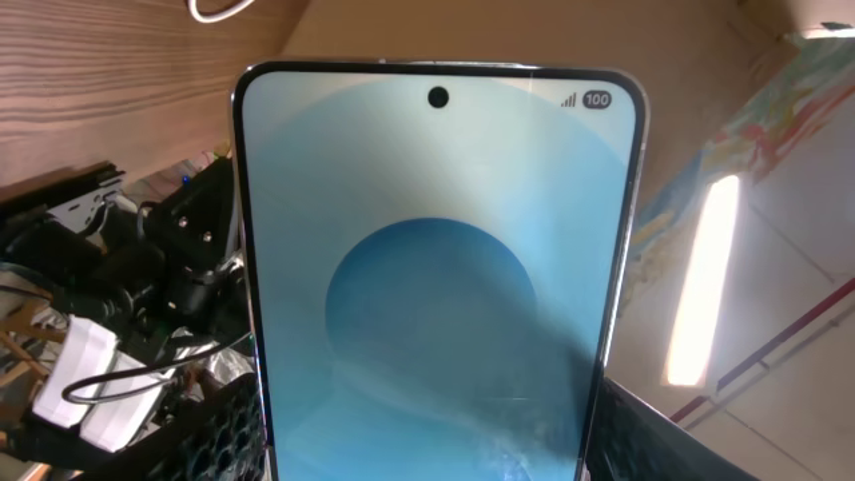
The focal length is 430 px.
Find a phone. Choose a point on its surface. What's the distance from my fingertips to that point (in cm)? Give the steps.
Where the fingertips would meet: pixel (423, 395), depth ≈ 9.5 cm
Phone: pixel (437, 178), depth ≈ 7.4 cm
Ahead = object depth − fingertip depth = 7.4 − 9.5 = -2.1 cm
Right of the fingertips ≈ 0.3 cm
Down from the fingertips ≈ -4.5 cm
Distance = √(ahead² + right² + down²) = √((-2.1)² + 0.3² + (-4.5)²) = 5.0 cm
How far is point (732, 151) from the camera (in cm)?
259.0
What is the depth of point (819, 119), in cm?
234.6
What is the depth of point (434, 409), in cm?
8.9
